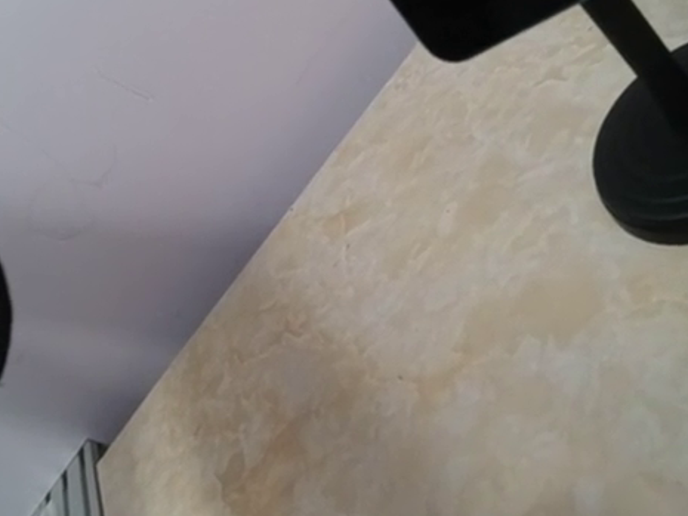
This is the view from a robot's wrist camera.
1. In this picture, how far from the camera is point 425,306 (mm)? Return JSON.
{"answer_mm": 417}
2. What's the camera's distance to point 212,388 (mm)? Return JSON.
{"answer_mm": 550}
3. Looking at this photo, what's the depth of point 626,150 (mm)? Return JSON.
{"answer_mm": 337}
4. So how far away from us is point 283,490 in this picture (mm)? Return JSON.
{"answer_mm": 417}
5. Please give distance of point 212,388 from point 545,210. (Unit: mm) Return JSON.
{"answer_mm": 287}
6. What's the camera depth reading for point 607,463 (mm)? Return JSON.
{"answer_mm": 276}
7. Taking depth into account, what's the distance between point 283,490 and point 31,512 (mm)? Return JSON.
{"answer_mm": 398}
